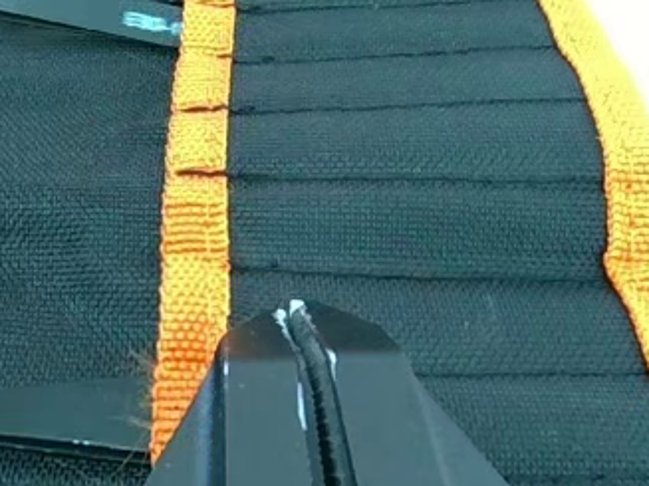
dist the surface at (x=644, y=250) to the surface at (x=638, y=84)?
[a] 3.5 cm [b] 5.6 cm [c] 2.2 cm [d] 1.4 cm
a
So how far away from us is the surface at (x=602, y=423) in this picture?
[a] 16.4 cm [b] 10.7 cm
b
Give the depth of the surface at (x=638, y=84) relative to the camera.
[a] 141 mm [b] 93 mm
a
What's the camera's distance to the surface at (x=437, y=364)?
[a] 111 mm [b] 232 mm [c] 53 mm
a
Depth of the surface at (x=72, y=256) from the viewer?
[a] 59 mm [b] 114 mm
b
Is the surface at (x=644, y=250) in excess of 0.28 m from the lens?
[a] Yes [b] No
b
